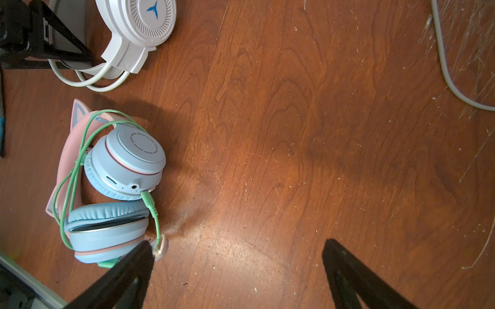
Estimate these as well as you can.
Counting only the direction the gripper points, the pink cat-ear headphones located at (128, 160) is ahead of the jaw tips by 0.10 metres.
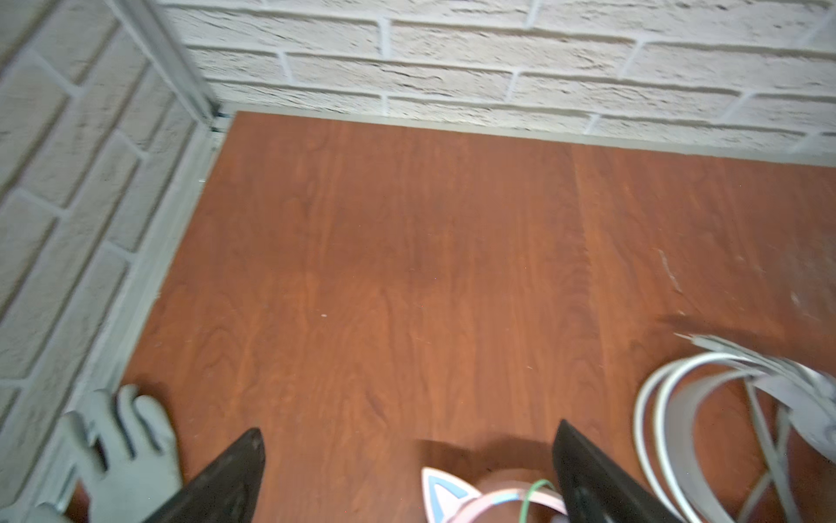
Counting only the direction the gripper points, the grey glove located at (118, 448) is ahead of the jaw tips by 0.12 metres.
